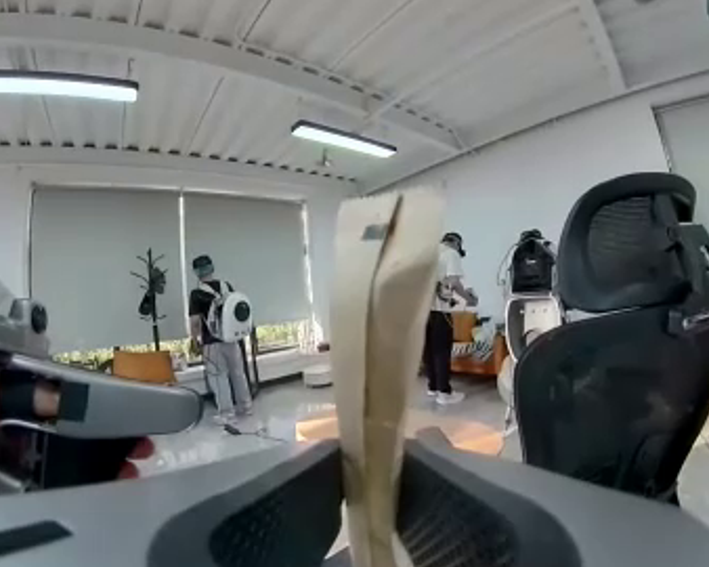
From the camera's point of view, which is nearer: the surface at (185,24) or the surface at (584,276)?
The surface at (584,276).

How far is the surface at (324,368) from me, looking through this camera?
3.76 m.

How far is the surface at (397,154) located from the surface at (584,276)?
4.10 m.

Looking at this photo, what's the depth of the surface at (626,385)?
0.32 m.

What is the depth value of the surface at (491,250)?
3.48 m.

